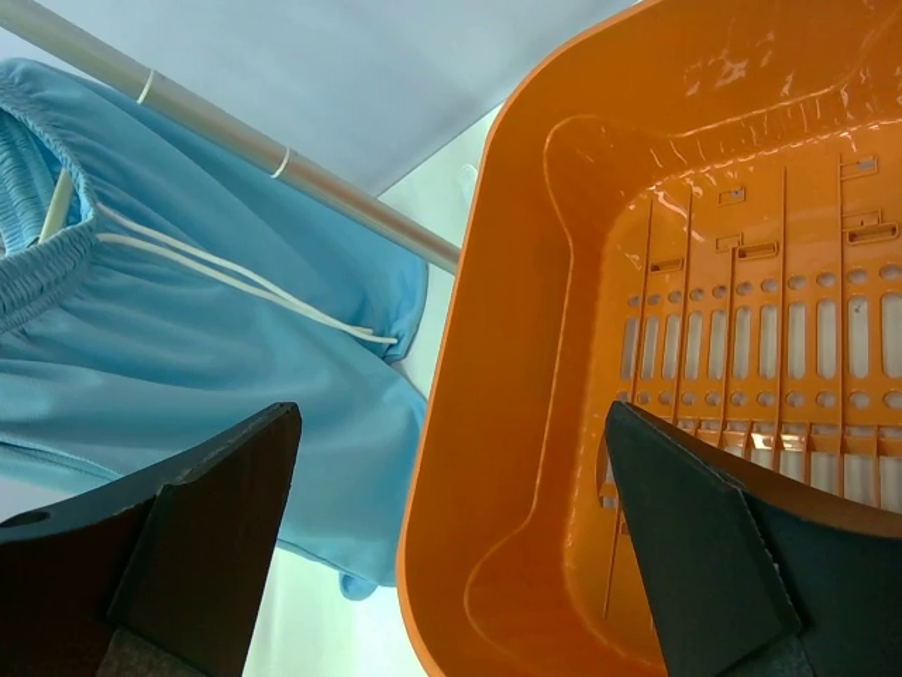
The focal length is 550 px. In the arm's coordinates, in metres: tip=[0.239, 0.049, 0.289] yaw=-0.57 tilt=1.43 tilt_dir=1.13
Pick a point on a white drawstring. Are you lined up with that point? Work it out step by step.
White drawstring: pixel (276, 295)
Spot straight below the gripper: (756, 539)
Gap right in the image ≈ -0.308 m
Gap up in the image ≈ 0.232 m
Image right, in the arm's axes = (cos(yaw), sin(yaw)) = (cos(-0.57), sin(-0.57)) = (0.842, -0.540)
Image up, in the arm's axes = (-sin(yaw), cos(yaw)) = (0.540, 0.842)
Move = gap right × image right + gap up × image up = -0.308 × (0.842, -0.540) + 0.232 × (0.540, 0.842) = (-0.134, 0.362) m
Goal = tip + move = (0.239, 0.049) + (-0.134, 0.362) = (0.105, 0.411) m
Length of the move = √((-0.134)² + 0.362²) = 0.386 m
Lined up (within 0.02 m)? 0.386 ≥ 0.02, so no
